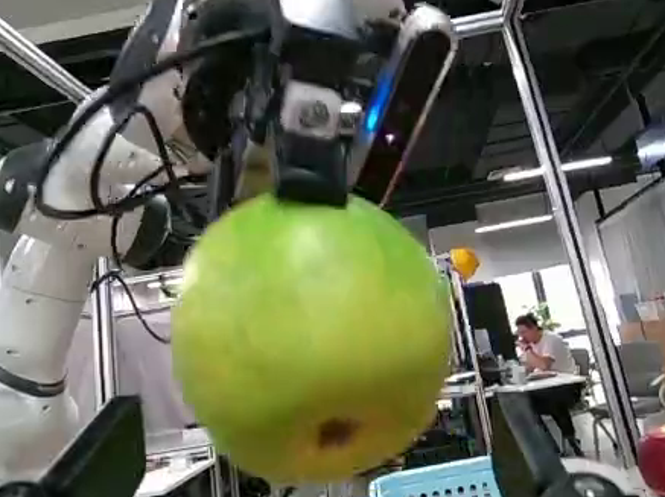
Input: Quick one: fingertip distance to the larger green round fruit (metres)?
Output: 0.019m
